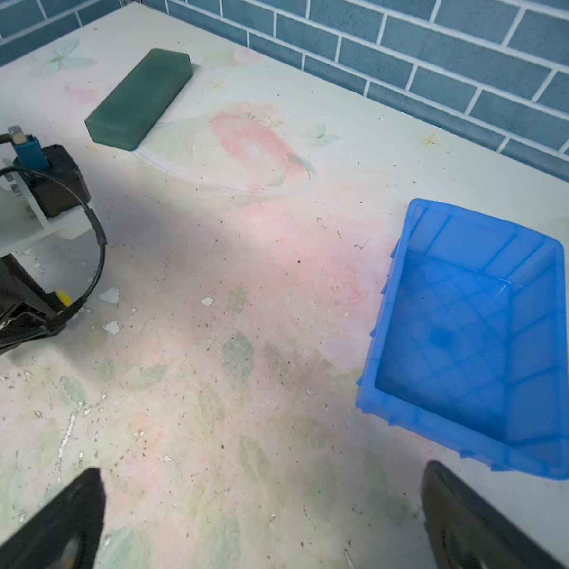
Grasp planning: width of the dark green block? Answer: 75 mm
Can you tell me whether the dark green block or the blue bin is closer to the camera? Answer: The blue bin
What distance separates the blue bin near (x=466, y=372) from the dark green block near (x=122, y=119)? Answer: 486 mm
